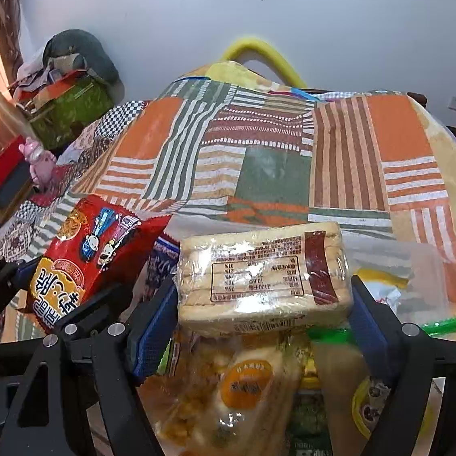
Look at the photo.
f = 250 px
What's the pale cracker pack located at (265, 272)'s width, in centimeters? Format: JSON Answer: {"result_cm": 4.1}
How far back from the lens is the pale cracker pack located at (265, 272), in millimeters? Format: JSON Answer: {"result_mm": 94}
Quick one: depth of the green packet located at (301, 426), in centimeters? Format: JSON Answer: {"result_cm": 9.5}
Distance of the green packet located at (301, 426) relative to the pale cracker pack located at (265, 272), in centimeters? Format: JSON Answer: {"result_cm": 9.0}
